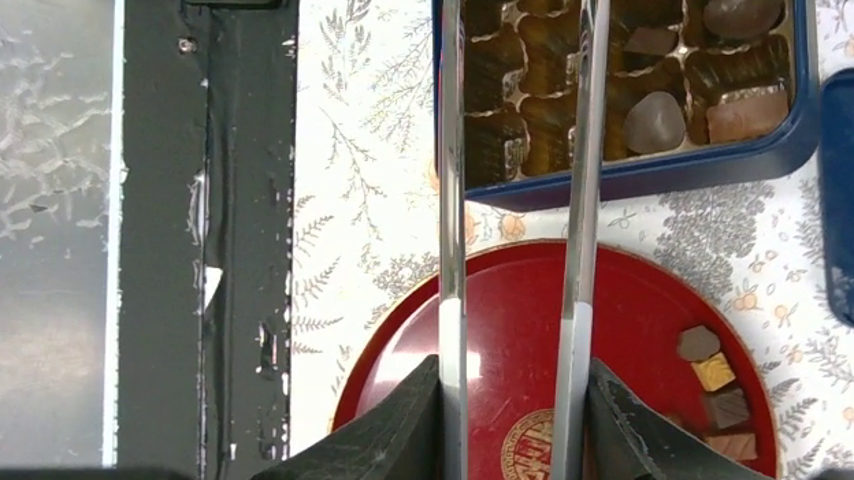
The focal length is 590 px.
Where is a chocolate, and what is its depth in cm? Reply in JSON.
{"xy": [743, 10], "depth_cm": 25.4}
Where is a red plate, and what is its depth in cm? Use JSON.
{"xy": [646, 307], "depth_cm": 41.5}
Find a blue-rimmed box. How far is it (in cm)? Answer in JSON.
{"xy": [760, 159], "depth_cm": 25.4}
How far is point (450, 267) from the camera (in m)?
0.12
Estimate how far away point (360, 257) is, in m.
0.42
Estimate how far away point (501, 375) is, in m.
0.41
